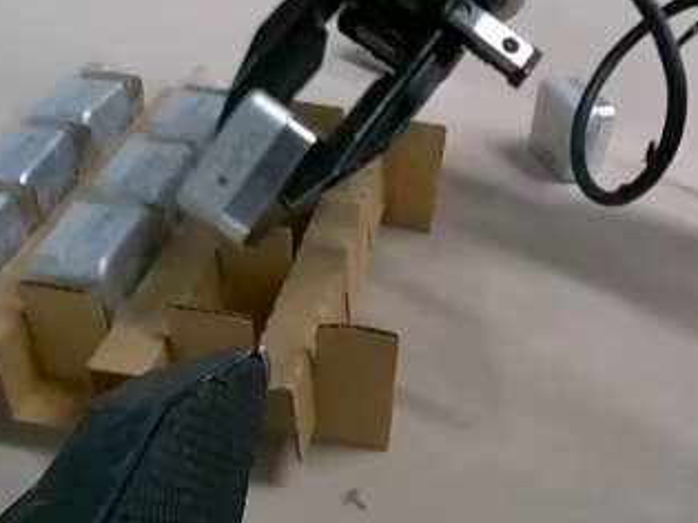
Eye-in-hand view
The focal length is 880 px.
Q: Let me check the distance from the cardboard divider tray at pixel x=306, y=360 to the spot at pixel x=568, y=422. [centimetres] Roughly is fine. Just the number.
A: 10
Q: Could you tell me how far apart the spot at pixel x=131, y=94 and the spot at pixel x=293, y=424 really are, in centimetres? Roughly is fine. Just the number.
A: 18
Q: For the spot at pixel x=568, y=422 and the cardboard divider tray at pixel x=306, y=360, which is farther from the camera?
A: spot at pixel x=568, y=422
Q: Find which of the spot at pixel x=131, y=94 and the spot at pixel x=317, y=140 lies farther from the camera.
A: spot at pixel x=131, y=94
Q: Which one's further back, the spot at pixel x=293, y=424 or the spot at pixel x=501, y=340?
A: spot at pixel x=501, y=340
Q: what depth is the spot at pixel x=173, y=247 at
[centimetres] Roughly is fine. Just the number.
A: 30
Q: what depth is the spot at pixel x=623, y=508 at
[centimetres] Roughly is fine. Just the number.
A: 26
